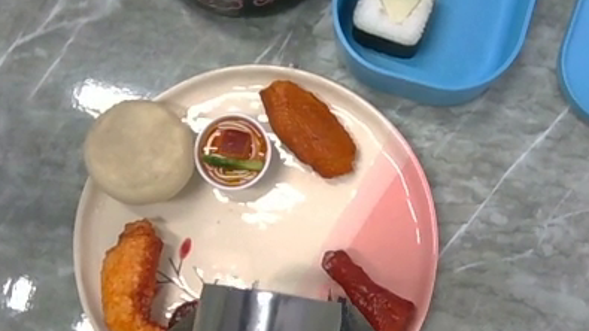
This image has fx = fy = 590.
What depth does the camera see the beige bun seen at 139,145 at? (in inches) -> 12.2
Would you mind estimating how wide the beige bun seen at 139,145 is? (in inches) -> 2.3
